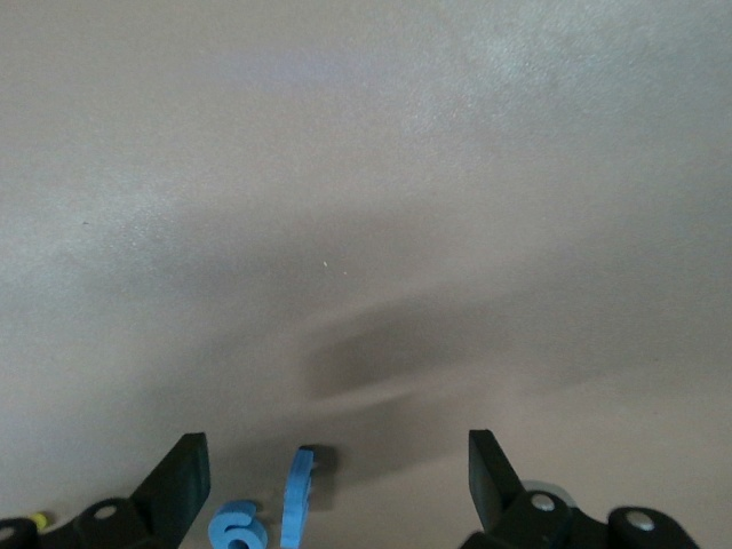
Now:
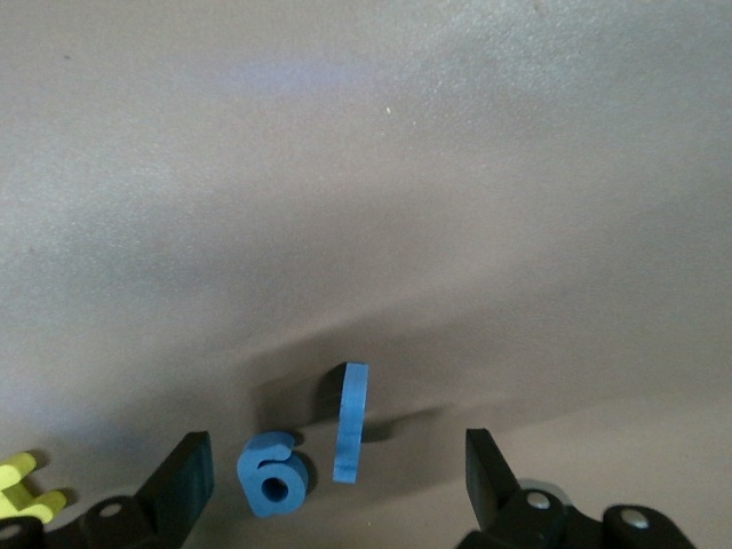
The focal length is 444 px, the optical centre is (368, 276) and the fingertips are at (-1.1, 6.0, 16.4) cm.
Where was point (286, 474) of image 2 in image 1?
[247, 536]
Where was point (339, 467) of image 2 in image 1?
[284, 536]
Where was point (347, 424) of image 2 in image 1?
[291, 505]
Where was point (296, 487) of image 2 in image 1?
[256, 546]
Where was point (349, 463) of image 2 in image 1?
[292, 534]
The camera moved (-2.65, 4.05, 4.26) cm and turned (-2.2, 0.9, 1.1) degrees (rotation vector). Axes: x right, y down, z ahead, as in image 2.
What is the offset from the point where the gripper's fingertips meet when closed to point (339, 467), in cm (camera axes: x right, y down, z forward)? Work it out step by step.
In image 1: (284, 536)
Lens distortion: small
Corrected for the turn = (284, 536) rotated by (2.2, -0.9, -1.1) degrees = (283, 516)
Disparity in x = 283 - 339 = -56 px
Pixels from centre = 283 - 368 = -85 px
Depth = (focal length × move right - pixels from centre × move ahead) / disparity = (444 × (-2.65) - (-85) × 4.26) / (-56) = (-1176.6 - (-362.1)) / (-56) = -814.5 / (-56) = 14.5 cm
Right of the camera = (x - centre x) × depth / focal length = (339 - 368) × 14.5 / 444 = -0.9 cm
Down from the camera = (y - centre y) × depth / focal length = (467 - 276) × 14.5 / 444 = 6.2 cm
From the fingertips = (right, down, depth) - fingertips = (-0.9, 6.2, 14.5) - (-1.1, 6.0, 16.4) = (0.2, 0.2, -1.9) cm
Between the fingers? yes
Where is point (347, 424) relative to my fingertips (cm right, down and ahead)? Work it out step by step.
In image 1: (291, 505)
Lens distortion: small
Corrected for the turn = (291, 505) rotated by (2.2, -0.9, -1.1) degrees = (289, 486)
Disparity in y = 486 - 424 = 62 px
Pixels from centre = 486 - 276 = 210 px
Depth = (focal length × move down - pixels from centre × move ahead) / disparity = (444 × 4.05 - 210 × 4.26) / 62 = (1798.2 - 894.6) / 62 = 903.6 / 62 = 14.6 cm
Right of the camera = (x - centre x) × depth / focal length = (347 - 368) × 14.6 / 444 = -0.7 cm
Down from the camera = (y - centre y) × depth / focal length = (424 - 276) × 14.6 / 444 = 4.9 cm
From the fingertips = (right, down, depth) - fingertips = (-0.7, 4.9, 14.6) - (-1.1, 6.0, 16.4) = (0.4, -1.1, -1.8) cm
Between the fingers? maybe
